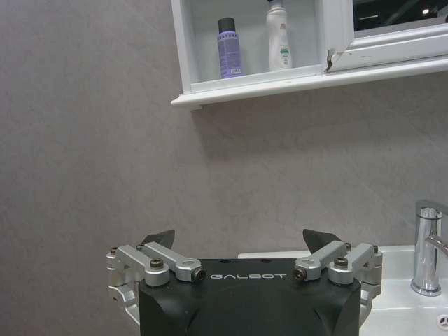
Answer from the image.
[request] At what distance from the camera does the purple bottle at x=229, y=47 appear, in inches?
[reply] The purple bottle at x=229, y=47 has a depth from the camera of 22.1 in.
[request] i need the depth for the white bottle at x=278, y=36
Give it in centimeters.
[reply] In this image, the depth of the white bottle at x=278, y=36 is roughly 56.6 cm.
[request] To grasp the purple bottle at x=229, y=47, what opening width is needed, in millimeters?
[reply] In reality, the purple bottle at x=229, y=47 is 43 mm wide.
